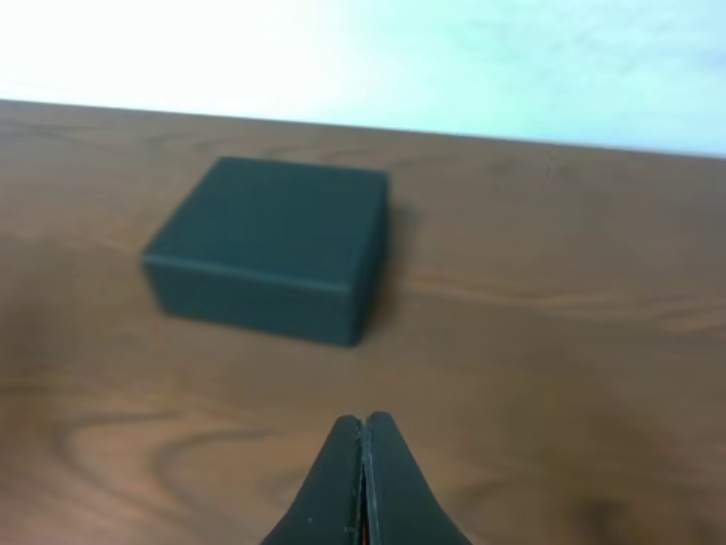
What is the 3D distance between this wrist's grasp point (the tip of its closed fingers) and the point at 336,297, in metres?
0.33

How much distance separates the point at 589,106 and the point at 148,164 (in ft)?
2.13

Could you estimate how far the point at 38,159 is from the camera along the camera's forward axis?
739 mm

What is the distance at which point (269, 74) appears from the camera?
0.79m

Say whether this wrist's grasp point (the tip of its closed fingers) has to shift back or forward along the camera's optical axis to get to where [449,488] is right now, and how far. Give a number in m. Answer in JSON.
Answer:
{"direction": "forward", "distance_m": 0.276}

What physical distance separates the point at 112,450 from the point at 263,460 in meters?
0.13

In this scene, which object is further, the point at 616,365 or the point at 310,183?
the point at 310,183

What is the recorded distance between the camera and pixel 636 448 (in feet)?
1.28

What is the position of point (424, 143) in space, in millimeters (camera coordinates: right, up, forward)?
(93, 196, 745)

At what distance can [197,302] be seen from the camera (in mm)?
471

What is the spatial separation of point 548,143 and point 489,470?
52.8 centimetres

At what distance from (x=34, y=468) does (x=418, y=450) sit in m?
0.31

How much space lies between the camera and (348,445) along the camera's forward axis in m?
0.08

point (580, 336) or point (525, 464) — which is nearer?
point (525, 464)

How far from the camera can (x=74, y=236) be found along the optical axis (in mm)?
601

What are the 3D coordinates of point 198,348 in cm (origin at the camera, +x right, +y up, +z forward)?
(-15.8, -7.4, 47.1)

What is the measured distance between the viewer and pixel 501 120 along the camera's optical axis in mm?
750

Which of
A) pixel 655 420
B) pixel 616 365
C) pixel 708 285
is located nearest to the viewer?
pixel 655 420

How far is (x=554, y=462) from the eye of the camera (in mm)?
384

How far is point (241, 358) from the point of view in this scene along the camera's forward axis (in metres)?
0.46

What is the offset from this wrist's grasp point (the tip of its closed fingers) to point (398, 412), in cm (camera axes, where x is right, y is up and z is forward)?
(3.1, -8.5, 32.3)

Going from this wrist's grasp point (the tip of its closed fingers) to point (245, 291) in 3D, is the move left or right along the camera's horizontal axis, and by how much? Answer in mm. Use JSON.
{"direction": "left", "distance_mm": 105}

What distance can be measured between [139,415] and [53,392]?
0.297 ft

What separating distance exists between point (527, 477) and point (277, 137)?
0.60 meters

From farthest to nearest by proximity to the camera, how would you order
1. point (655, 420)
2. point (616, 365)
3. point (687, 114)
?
1. point (687, 114)
2. point (616, 365)
3. point (655, 420)

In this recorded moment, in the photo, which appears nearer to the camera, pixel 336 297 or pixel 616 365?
pixel 336 297

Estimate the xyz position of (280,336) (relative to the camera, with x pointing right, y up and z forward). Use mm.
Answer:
(-81, -63, 480)
